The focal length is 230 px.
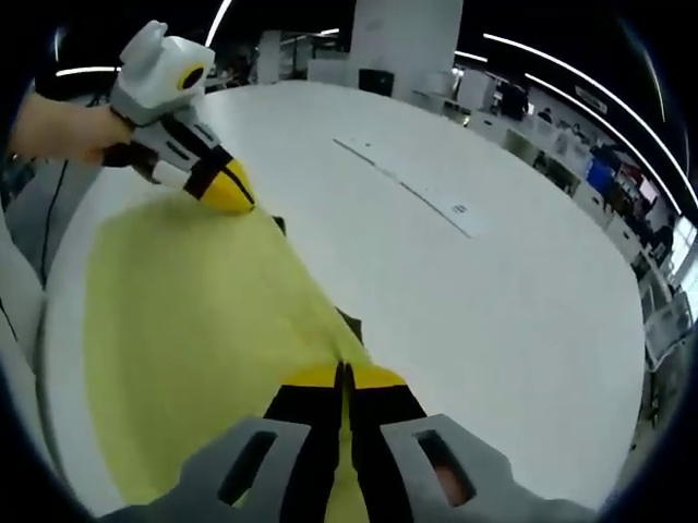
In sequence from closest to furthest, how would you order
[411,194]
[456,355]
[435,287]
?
[456,355] < [435,287] < [411,194]

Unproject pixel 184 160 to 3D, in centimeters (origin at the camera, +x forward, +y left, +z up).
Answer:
(13.8, 12.7, 8.0)

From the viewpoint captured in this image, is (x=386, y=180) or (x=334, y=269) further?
(x=386, y=180)

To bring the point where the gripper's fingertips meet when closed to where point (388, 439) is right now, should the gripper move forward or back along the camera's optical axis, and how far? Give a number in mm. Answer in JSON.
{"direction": "back", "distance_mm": 76}

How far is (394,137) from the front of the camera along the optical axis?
0.426m

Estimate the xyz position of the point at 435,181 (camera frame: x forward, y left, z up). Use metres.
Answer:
(0.304, -0.131, 0.117)

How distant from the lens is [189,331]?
0.411 ft

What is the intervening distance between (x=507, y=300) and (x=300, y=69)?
22.674 ft

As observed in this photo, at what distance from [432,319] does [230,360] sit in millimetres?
139

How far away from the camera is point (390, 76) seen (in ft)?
6.478

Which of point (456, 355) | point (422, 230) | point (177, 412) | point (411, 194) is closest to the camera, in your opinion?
point (177, 412)

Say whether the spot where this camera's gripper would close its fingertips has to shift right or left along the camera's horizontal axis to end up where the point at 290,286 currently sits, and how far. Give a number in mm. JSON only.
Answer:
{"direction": "left", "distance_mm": 50}

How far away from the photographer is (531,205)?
319 millimetres

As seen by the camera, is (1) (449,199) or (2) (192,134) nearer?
(2) (192,134)

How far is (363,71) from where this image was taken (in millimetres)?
1874

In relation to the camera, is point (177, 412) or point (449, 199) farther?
point (449, 199)

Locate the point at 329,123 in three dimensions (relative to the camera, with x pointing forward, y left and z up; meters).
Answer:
(0.461, 0.035, 0.316)

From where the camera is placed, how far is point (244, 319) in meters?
0.138

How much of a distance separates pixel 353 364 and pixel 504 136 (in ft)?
7.287

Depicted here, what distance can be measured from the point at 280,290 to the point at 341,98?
905mm

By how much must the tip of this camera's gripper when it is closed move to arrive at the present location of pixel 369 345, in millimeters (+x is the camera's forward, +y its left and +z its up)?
(13, -4, 2)

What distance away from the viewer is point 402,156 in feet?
1.161

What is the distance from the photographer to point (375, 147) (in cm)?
36.5

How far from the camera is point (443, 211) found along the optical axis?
251 mm

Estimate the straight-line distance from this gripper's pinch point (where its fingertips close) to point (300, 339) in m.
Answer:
0.040

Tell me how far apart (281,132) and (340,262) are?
36.0 centimetres

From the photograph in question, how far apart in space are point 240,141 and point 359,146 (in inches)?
8.97
